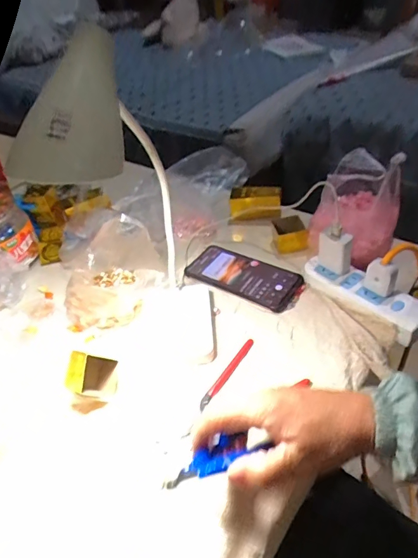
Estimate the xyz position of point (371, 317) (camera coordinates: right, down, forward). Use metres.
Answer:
(0.196, 0.047, 0.505)

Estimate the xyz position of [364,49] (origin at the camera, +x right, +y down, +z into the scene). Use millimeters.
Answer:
(515, -760, 1392)

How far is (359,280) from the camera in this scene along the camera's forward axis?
543 millimetres

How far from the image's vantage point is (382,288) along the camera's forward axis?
0.52 m

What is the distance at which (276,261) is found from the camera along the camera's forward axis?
0.62 m

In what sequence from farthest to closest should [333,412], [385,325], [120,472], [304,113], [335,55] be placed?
1. [335,55]
2. [304,113]
3. [385,325]
4. [120,472]
5. [333,412]

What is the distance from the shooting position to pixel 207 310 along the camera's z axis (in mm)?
549

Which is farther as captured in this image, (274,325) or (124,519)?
(274,325)

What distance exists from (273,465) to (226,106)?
1171 mm

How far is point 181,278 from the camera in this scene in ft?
2.05

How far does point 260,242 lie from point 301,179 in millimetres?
759

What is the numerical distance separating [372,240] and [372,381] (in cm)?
18.8

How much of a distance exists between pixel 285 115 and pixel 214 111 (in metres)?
0.21

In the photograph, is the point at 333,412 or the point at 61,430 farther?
the point at 61,430

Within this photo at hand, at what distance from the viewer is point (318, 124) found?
4.034 feet

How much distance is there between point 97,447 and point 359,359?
0.31m

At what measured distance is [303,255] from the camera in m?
0.63

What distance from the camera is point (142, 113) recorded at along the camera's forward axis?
1273 millimetres

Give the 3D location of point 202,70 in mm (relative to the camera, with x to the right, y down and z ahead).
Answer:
(-22, -715, 1443)

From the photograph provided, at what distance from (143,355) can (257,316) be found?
0.15m

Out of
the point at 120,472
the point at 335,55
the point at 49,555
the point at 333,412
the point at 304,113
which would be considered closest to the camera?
the point at 333,412

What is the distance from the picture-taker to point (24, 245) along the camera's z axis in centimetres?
65.5

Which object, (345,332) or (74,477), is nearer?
(74,477)
